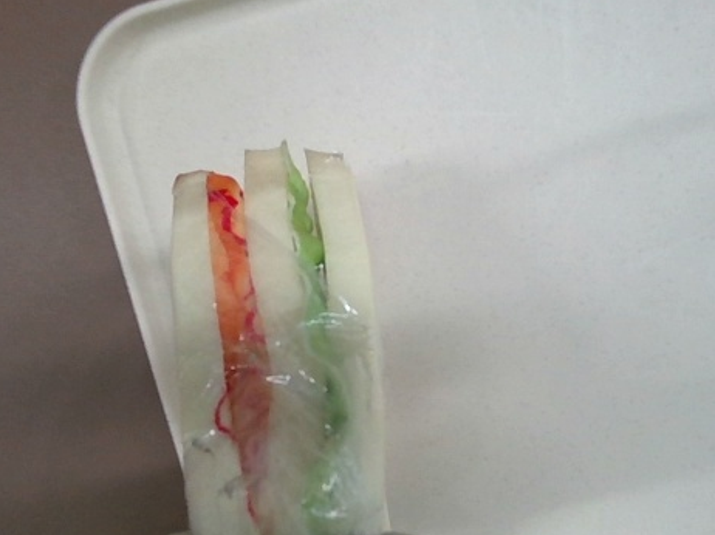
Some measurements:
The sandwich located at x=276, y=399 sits 114 mm from the camera.
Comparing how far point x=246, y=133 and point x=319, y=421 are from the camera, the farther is point x=246, y=133.
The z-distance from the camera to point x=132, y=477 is 245 mm.
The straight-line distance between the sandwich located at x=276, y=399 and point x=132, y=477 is 166 mm.
